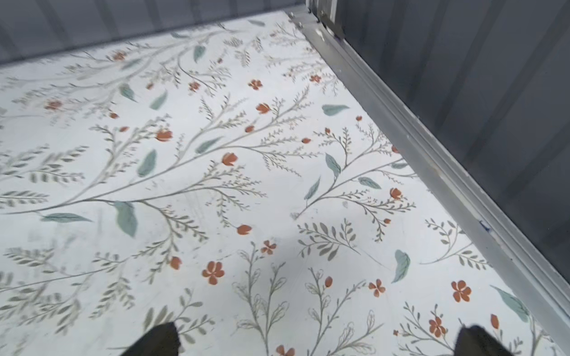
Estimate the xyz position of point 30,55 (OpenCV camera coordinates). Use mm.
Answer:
(-318, -146, 422)

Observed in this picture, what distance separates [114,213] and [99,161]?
6.0cm

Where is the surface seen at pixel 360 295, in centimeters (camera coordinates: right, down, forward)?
(6.0, 8.6, 23.8)

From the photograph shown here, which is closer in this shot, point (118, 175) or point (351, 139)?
point (118, 175)

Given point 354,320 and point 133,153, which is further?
point 133,153

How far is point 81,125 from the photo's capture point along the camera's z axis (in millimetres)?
336

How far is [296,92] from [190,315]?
0.812 ft

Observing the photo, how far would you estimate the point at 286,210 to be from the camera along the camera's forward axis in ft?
0.919

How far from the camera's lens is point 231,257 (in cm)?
25.6

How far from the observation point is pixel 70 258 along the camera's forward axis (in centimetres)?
25.8

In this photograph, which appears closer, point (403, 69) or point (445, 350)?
point (445, 350)

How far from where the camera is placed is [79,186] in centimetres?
29.5

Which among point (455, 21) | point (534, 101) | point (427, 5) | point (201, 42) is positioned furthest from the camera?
point (201, 42)

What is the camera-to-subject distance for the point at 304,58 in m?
0.405

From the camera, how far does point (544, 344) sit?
0.214 m

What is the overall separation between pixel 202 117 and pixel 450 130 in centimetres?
28.8

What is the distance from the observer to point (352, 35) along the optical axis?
0.472m

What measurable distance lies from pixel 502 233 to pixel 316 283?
203 millimetres

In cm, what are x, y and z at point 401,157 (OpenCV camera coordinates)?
(12.7, -2.1, 31.5)

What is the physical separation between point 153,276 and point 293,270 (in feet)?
0.350

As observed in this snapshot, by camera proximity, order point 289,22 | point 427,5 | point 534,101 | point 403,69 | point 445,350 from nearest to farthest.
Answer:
point 445,350, point 534,101, point 427,5, point 403,69, point 289,22

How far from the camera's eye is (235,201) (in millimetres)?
285

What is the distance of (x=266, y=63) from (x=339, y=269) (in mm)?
265
